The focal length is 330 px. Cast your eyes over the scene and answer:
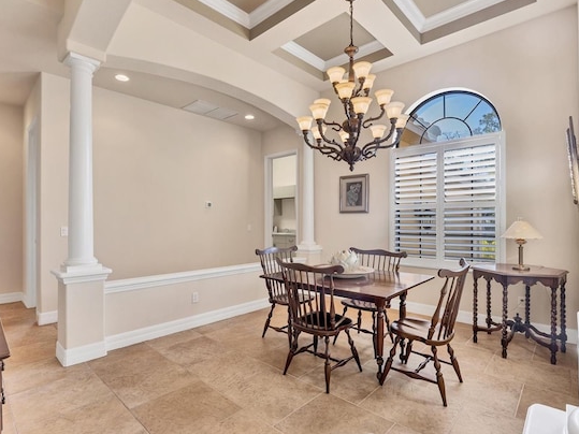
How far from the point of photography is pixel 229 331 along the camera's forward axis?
374 centimetres

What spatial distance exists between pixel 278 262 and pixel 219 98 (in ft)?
11.2

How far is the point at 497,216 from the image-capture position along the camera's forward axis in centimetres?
373

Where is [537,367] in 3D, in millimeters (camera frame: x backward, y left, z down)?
(-2824, -2084, 1269)

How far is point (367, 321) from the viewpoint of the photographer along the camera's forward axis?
13.4 ft

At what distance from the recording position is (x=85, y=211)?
3.09m

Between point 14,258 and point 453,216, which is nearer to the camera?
point 453,216

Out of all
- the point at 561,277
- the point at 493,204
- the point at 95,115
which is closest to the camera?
the point at 561,277

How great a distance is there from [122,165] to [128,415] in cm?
377

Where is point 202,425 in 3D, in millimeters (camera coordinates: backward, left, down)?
(-2089, 545, 1306)

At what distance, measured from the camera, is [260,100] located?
450 centimetres

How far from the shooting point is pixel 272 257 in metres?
3.80

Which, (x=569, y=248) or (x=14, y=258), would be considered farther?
(x=14, y=258)

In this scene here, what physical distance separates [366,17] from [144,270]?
15.1ft

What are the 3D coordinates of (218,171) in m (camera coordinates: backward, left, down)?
(-6.22, 1.33, -0.85)

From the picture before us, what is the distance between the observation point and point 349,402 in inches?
92.0

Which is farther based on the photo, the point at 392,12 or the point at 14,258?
the point at 14,258

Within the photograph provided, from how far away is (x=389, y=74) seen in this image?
183 inches

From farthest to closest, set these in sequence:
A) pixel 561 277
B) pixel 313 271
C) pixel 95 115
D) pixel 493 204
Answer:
pixel 95 115
pixel 493 204
pixel 561 277
pixel 313 271

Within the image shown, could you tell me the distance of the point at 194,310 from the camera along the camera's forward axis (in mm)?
3886

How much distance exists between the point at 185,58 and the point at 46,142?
2.06m

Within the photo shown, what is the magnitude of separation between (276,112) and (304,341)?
3133mm

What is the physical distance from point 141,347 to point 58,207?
2181mm
